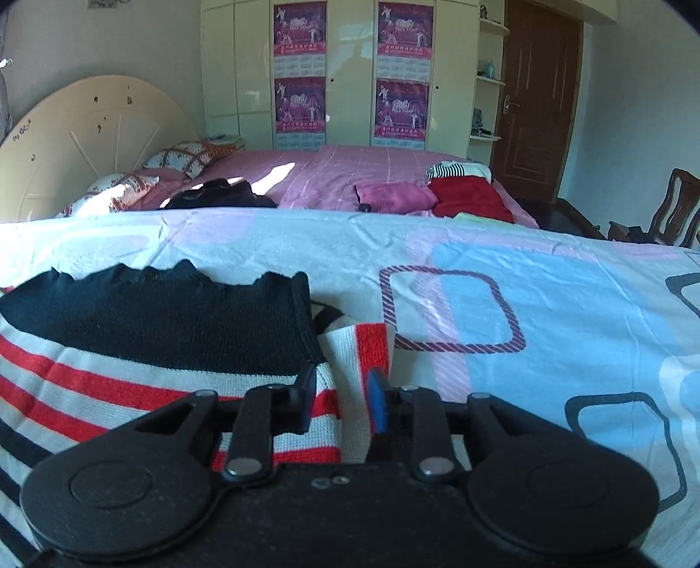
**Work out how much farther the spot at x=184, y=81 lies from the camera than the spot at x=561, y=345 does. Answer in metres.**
1.55 m

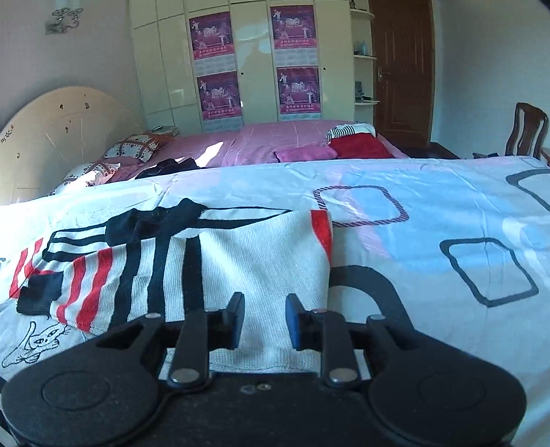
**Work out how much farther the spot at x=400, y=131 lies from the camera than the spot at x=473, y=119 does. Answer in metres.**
0.85 m

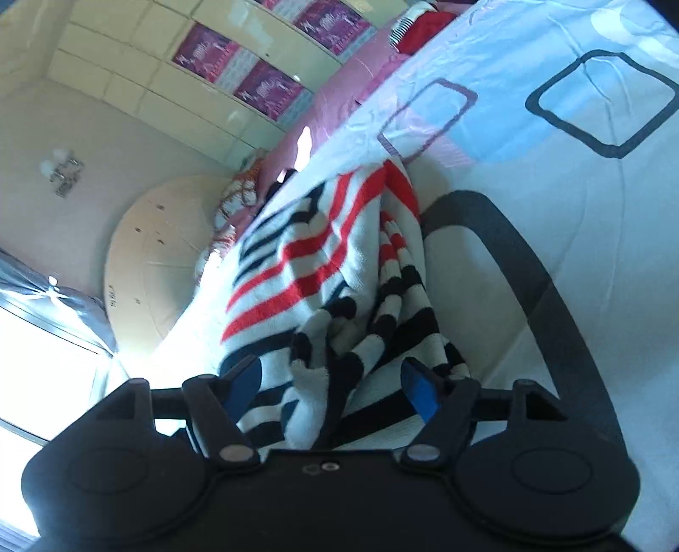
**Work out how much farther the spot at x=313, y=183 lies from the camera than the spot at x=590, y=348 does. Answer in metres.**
0.32 m

